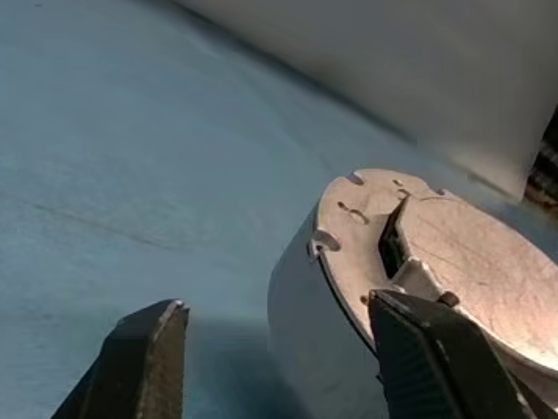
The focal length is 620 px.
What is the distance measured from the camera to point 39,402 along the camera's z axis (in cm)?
12.8

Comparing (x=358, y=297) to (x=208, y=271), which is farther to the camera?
(x=208, y=271)

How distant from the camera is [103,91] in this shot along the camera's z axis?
30.9 centimetres

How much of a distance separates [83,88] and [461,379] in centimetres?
26.2

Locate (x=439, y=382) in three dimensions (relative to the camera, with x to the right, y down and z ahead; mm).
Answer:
(19, 20, 73)

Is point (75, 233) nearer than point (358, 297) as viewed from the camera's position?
No

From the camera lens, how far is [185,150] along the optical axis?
313 millimetres

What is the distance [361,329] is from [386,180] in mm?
70

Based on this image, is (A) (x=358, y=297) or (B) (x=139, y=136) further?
(B) (x=139, y=136)

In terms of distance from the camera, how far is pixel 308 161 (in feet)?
1.451

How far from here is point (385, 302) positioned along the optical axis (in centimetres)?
9.9

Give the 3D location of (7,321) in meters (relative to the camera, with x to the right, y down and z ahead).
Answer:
(-0.065, 0.027, 0.140)

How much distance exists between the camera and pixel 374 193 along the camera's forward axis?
0.559 feet

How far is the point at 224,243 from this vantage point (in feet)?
0.844

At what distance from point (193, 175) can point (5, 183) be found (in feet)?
0.386

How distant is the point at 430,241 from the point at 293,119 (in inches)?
14.47

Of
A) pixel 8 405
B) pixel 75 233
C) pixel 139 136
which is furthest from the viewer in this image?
pixel 139 136

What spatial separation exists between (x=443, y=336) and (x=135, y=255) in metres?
0.140

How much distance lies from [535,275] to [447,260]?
0.036m

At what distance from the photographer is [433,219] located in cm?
16.2

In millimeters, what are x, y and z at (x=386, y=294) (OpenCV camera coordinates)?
(17, 14, 101)

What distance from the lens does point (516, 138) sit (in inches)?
37.19

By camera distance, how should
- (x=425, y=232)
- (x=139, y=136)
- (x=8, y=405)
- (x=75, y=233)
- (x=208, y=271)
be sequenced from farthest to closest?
(x=139, y=136) > (x=208, y=271) > (x=75, y=233) > (x=425, y=232) > (x=8, y=405)
